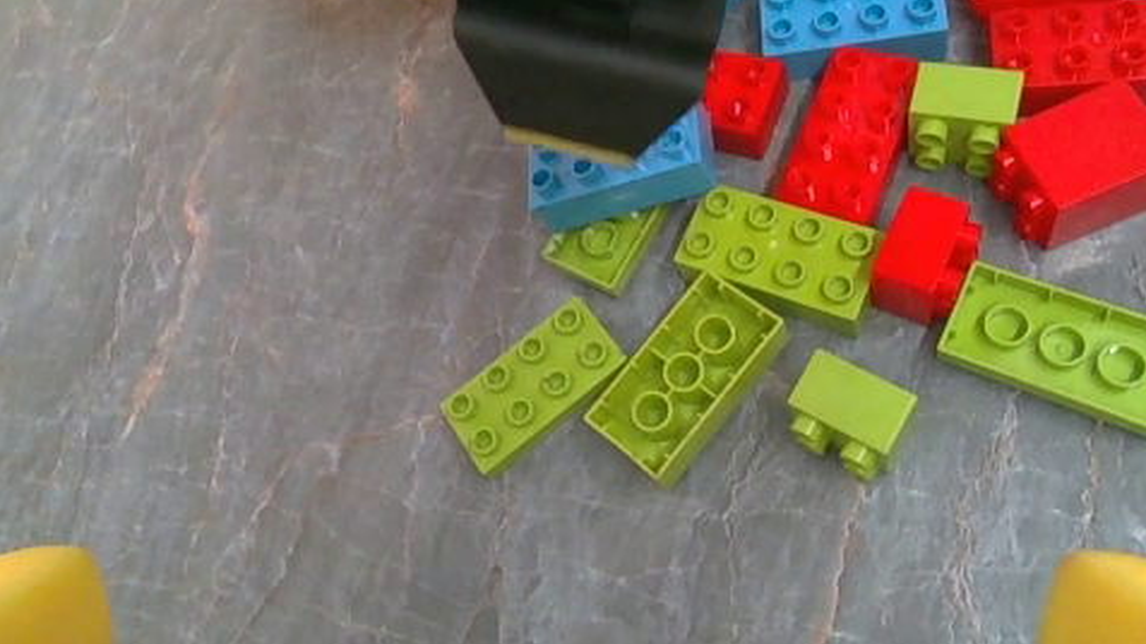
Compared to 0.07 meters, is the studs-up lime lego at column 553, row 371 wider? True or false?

false

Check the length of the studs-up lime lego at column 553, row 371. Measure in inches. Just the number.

2.4

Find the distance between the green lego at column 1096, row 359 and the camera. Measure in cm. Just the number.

27.4

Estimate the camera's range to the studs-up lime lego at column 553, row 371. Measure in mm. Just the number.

325

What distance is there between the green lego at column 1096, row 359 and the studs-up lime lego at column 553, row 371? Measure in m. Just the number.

0.167

